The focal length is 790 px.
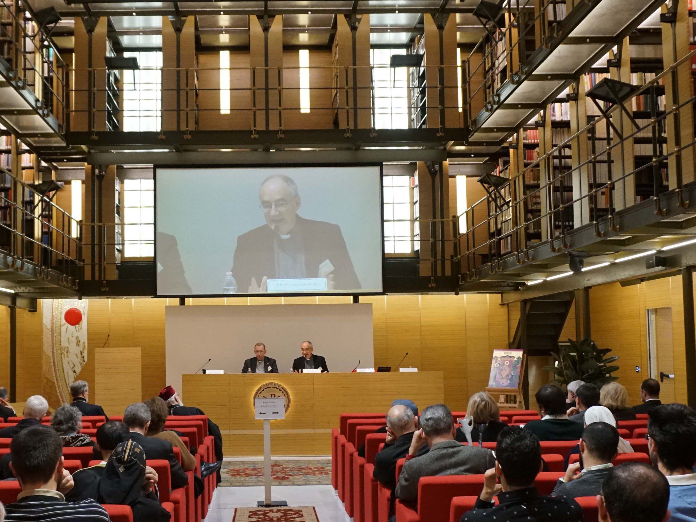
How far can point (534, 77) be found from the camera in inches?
424

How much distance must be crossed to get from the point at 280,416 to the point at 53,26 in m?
9.99

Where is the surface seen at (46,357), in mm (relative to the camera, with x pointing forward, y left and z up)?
(14330, 5659, -1805)

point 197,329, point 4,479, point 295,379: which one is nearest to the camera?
point 4,479

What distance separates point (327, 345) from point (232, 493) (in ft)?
18.0

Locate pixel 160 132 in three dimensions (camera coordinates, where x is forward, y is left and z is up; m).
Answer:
(12.91, 3.09, 2.11)

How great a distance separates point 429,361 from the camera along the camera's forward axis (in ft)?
50.8

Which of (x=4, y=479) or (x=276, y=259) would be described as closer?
(x=4, y=479)

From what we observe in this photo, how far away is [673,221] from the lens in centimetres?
770

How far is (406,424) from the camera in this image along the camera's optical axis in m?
4.83

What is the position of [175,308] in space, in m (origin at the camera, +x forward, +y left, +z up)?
(12.68, 2.82, -0.77)

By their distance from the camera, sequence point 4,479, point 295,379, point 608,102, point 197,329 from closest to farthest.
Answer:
1. point 4,479
2. point 608,102
3. point 295,379
4. point 197,329

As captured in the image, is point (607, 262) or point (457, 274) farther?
point (457, 274)

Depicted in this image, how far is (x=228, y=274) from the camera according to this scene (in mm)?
12646

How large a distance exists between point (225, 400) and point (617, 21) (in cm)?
650

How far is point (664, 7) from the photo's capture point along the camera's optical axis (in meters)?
9.11

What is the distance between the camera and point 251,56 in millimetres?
14009

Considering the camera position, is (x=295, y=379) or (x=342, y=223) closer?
(x=295, y=379)

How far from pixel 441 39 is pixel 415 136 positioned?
6.20ft

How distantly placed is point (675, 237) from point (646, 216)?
1308 mm

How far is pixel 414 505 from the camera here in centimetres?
394

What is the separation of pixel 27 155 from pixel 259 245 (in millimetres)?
4931

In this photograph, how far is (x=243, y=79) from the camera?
51.9 feet
